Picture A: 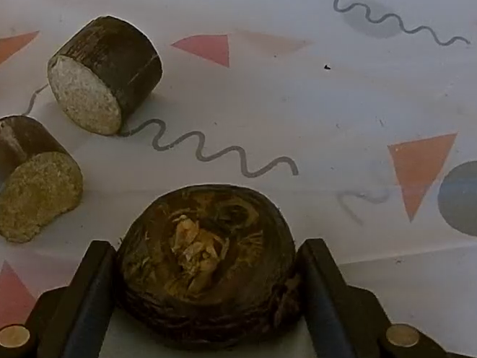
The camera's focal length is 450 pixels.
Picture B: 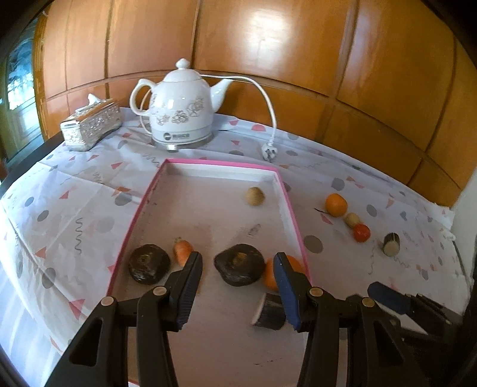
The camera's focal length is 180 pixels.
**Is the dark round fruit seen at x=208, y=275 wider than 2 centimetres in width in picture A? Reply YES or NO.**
YES.

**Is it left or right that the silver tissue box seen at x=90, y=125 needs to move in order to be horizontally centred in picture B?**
Right.

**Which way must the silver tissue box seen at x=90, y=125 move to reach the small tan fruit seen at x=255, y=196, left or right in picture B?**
Right.

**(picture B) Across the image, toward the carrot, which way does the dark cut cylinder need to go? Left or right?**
Left.

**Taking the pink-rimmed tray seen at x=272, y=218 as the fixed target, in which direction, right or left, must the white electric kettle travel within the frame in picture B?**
Right.

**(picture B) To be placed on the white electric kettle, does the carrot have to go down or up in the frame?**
Up.

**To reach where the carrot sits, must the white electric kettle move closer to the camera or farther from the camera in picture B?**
Closer.

